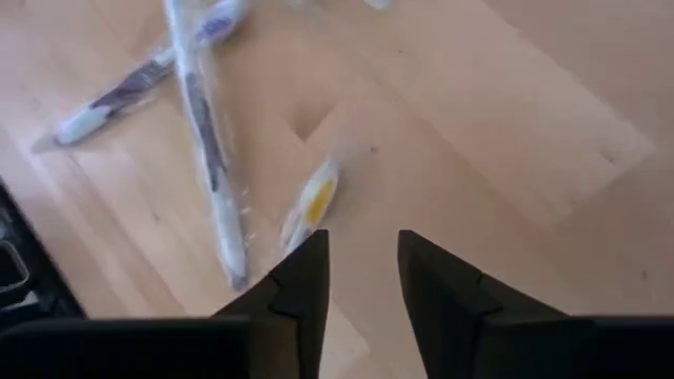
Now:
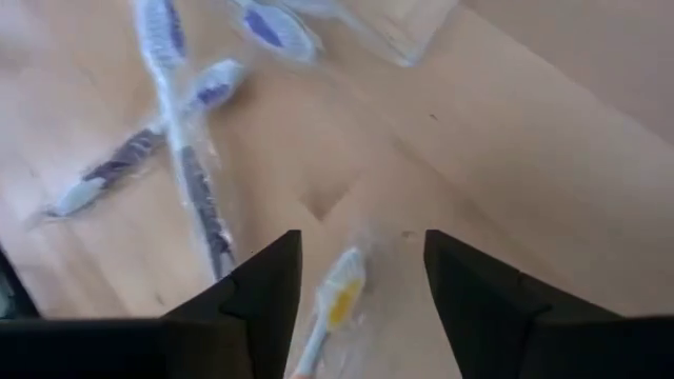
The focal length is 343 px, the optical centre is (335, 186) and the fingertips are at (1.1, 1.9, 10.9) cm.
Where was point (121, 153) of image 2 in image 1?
[129, 81]
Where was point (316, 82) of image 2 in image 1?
[306, 20]
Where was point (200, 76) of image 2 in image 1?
[207, 11]
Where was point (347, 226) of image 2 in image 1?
[326, 144]
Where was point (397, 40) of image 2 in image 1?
out of view
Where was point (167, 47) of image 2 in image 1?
out of view
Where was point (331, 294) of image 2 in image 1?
[309, 196]
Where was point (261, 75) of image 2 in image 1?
[260, 13]
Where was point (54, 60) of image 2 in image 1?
out of view
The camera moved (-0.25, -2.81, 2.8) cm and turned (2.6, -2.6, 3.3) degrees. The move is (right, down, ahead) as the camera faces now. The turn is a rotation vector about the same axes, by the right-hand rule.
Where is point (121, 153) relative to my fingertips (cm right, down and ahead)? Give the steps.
Same point in image 1: (129, 81)
Lens distortion: small
With the camera's turn undone = (129, 81) rotated by (-2.6, 2.6, -3.3) degrees = (147, 111)
Disparity in y = 111 - 153 = -42 px
Pixels from centre = 111 - 186 = -75 px
Depth = (focal length * move down - pixels from centre * move ahead) / disparity = (343 * (-2.81) - (-75) * 2.8) / (-42) = (-963.83 - (-210)) / (-42) = -753.83 / (-42) = 17.9 cm
Right of the camera = (x - centre x) * depth / focal length = (121 - 335) * 17.9 / 343 = -11.2 cm
Down from the camera = (y - centre y) * depth / focal length = (153 - 186) * 17.9 / 343 = -1.7 cm
Offset = (right, down, depth) - fingertips = (-11.2, -1.7, 17.9) - (1.1, 1.9, 10.9) = (-12.3, -3.6, 7.0) cm
Would closing now pinch that exact spot? no
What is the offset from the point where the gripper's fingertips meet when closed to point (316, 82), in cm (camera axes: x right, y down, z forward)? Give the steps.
Same point in image 1: (306, 20)
Lens distortion: small
With the camera's turn undone = (306, 20) rotated by (-2.6, 2.6, -3.3) degrees = (313, 41)
Disparity in y = 41 - 82 = -41 px
Pixels from centre = 41 - 186 = -145 px
Depth = (focal length * move down - pixels from centre * move ahead) / disparity = (343 * (-2.81) - (-145) * 2.8) / (-41) = (-963.83 - (-406)) / (-41) = -557.83 / (-41) = 13.6 cm
Right of the camera = (x - centre x) * depth / focal length = (316 - 335) * 13.6 / 343 = -0.8 cm
Down from the camera = (y - centre y) * depth / focal length = (82 - 186) * 13.6 / 343 = -4.1 cm
Offset = (right, down, depth) - fingertips = (-0.8, -4.1, 13.6) - (1.1, 1.9, 10.9) = (-1.9, -6.0, 2.7) cm
Would closing now pinch that exact spot? no
